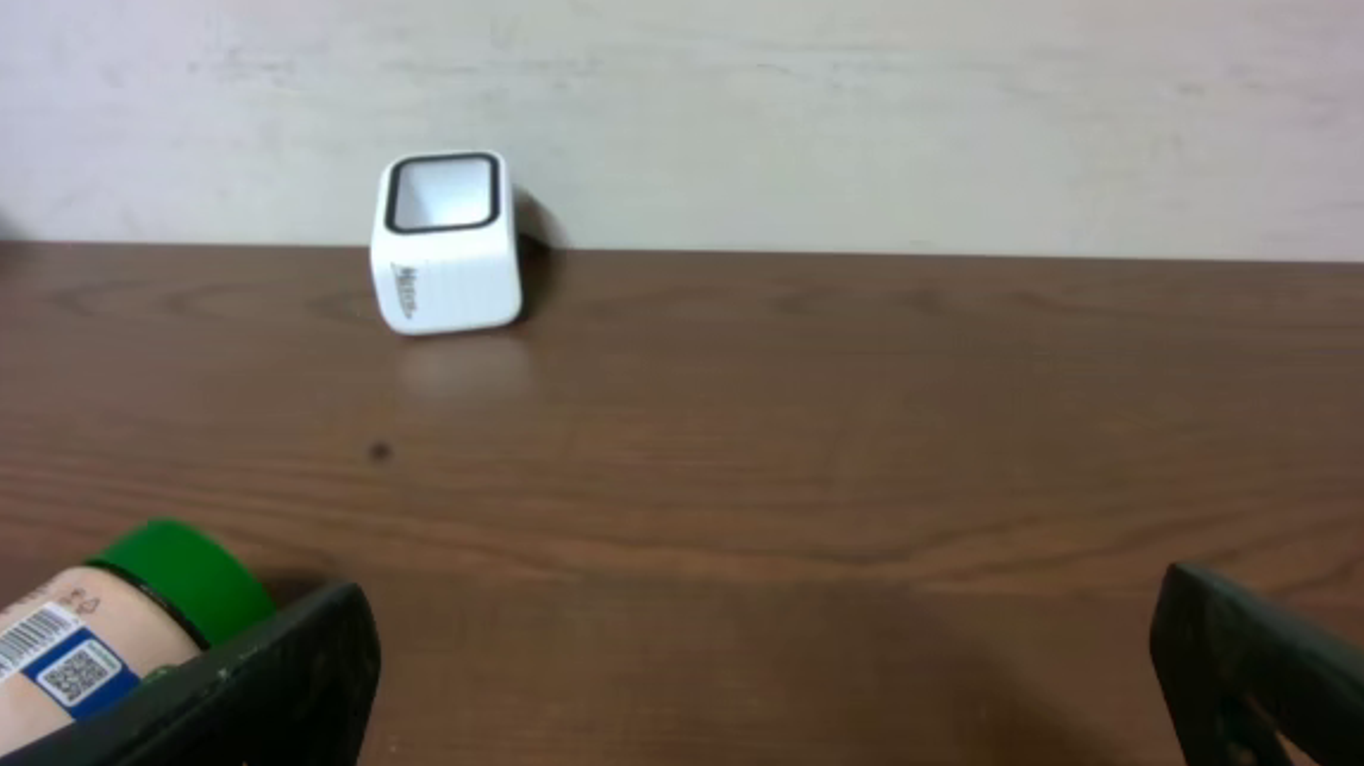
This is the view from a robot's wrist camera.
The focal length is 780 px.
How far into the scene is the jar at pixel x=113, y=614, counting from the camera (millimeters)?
223 millimeters
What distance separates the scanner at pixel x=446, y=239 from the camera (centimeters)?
47.0 centimeters
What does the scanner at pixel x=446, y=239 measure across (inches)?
3.4 inches
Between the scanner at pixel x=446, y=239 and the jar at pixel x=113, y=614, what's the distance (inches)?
11.4 inches
